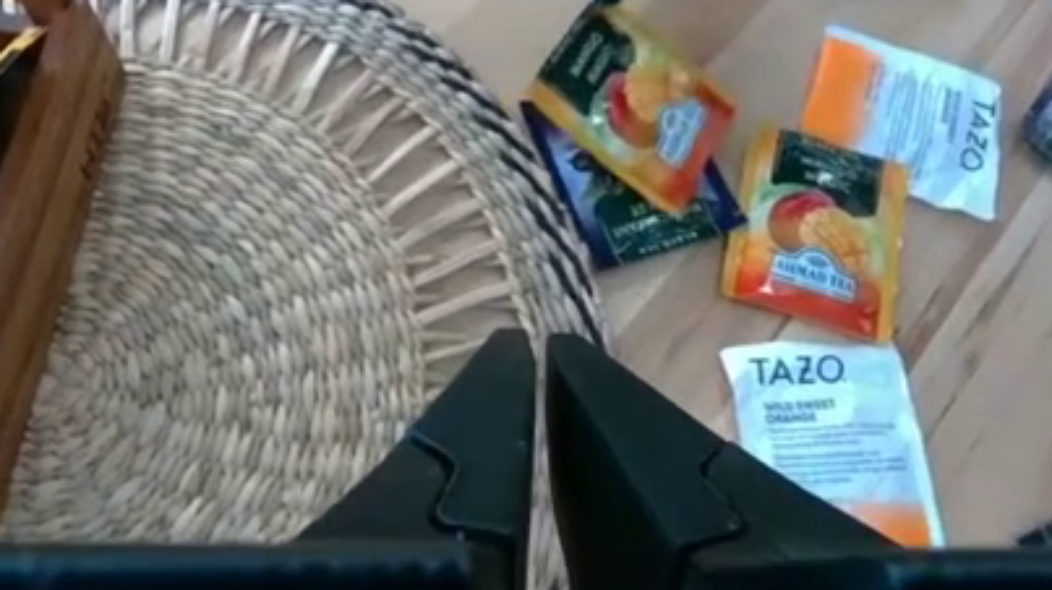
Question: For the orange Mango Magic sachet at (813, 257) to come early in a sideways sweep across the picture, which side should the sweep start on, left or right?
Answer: right

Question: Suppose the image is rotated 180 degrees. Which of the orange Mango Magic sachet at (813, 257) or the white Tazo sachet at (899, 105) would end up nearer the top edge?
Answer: the orange Mango Magic sachet

